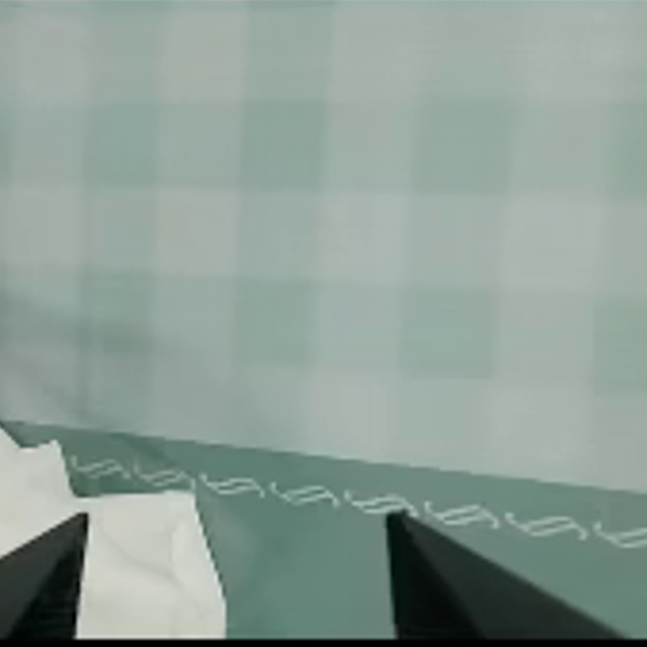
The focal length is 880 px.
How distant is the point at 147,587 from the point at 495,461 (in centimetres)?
17.3

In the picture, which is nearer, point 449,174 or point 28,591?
point 28,591

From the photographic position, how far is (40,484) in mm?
425

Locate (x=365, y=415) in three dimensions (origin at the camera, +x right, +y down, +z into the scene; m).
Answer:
(0.019, 0.042, 0.400)

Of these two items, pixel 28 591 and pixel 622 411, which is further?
pixel 622 411

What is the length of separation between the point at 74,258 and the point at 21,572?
0.29 meters

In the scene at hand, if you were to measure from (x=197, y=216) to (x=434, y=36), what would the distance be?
13.0 centimetres

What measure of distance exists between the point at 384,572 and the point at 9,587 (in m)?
0.28

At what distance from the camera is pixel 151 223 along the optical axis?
1.367 ft

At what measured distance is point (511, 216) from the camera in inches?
15.20

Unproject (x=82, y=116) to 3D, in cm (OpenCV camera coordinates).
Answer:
(-11.7, -10.0, 42.1)

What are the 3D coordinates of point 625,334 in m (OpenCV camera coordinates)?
(0.124, 0.005, 0.378)

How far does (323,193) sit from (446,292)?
71 mm

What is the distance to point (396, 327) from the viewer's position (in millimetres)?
396

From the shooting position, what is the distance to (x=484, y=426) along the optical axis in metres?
0.39

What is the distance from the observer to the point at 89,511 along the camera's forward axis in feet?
1.37

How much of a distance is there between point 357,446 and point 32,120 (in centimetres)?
22.4

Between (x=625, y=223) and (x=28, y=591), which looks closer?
(x=28, y=591)

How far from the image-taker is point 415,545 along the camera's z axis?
0.576 feet

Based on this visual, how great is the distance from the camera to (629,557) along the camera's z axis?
1.242 feet

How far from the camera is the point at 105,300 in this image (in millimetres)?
423
